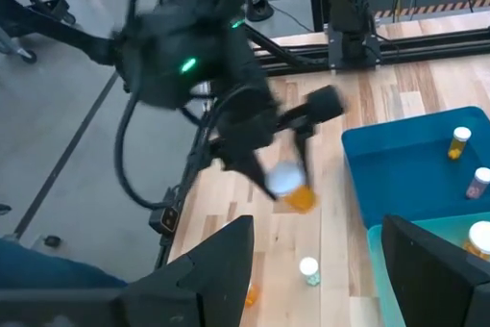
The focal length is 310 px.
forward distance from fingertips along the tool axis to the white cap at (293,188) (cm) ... 23
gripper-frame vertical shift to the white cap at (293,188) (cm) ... down 8
